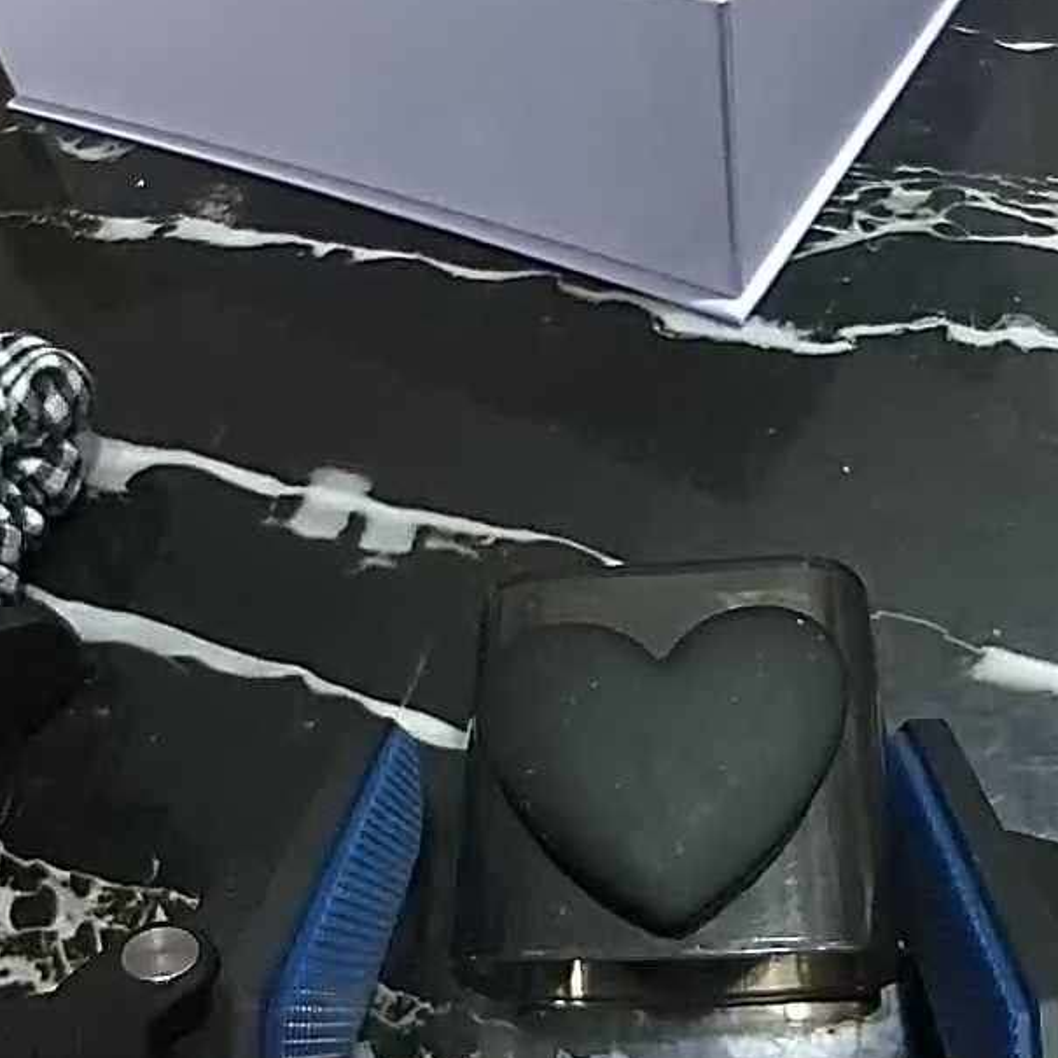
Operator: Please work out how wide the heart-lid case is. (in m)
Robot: About 0.042 m
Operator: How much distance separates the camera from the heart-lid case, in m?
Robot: About 0.096 m
